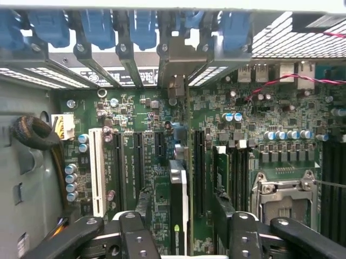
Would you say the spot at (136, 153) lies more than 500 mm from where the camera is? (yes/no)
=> no
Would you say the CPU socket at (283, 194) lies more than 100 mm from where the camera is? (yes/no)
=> yes
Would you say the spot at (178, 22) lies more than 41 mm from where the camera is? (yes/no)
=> yes
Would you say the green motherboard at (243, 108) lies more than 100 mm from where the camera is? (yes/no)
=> yes
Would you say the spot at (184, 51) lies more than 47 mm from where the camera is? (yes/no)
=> yes
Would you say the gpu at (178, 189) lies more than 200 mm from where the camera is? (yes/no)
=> no
